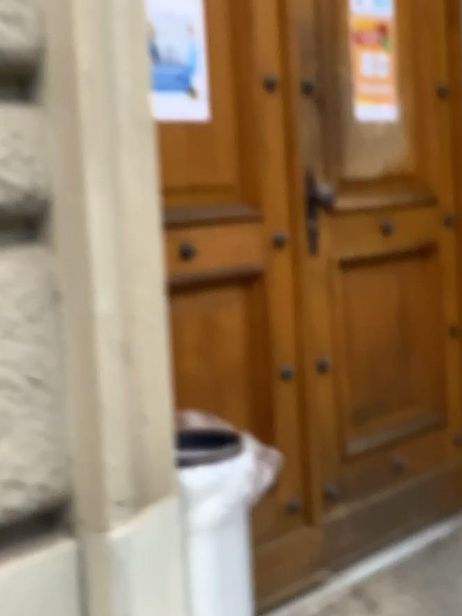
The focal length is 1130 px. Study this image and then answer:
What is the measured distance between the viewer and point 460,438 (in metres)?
3.62

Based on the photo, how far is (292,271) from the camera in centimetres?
300

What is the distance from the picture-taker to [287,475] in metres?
3.05

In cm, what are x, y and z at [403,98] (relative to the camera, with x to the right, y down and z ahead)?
(52, -64, 342)

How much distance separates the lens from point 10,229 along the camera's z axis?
6.33ft

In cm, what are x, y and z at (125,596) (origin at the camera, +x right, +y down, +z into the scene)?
(-19, 51, 204)

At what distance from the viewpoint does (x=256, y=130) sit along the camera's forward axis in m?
2.87

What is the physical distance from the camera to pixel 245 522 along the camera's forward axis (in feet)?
9.34

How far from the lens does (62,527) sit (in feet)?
6.44

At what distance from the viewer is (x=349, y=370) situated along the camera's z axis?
3.22 metres

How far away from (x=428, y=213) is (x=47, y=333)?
190cm

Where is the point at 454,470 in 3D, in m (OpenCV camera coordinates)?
(0.71, 0.51, 3.61)

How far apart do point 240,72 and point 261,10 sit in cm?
19

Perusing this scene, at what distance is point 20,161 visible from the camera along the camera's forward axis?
1.86m
